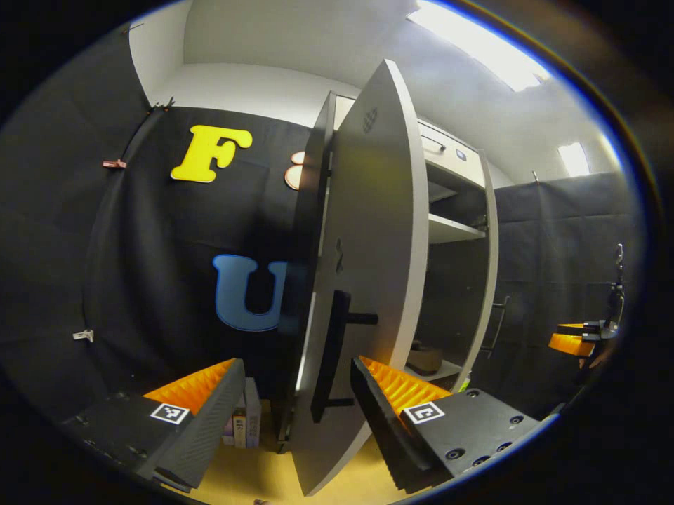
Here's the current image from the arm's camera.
Prompt: How far off is point (219,100) from whoever took this picture?
Response: 81.9 centimetres

Prompt: What is the depth value of point (243,114)?
Response: 85.2 centimetres

Prompt: Seen from the camera, which is farther off, point (454,160) or point (280,242)?
Response: point (280,242)

Prompt: From this vantage point, how far off is point (244,319)?
Response: 79.9 centimetres

Prompt: Compare the depth of point (188,107) and point (395,358); which is closer to the camera?
Response: point (395,358)

Prompt: Give an estimate of the distance between point (243,114) and point (280,242).
Response: 77.4 centimetres

Prompt: What is the Euclidean distance between point (219,100) and point (454,160)?
Response: 117.1 centimetres

